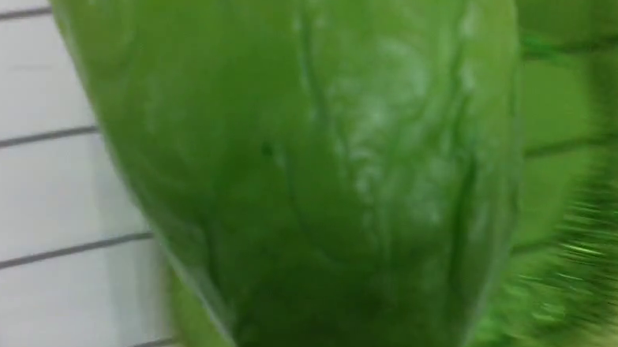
In this picture, how far from the camera is the spot at pixel (524, 11)? A rough figure will do.
27 cm.
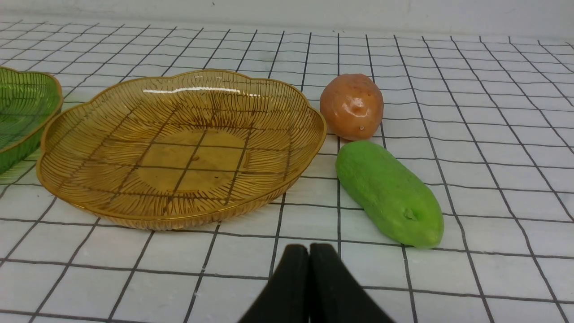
In this picture, how far from the camera is the spot at pixel (470, 122)? A rough figure will do.
47 cm.
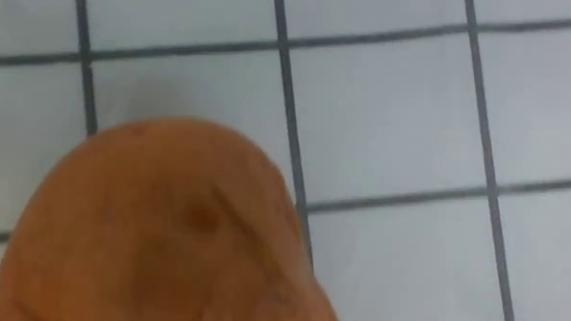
In this picture, how far from the camera is the spot at pixel (63, 37)? A rough figure will do.
21 cm.
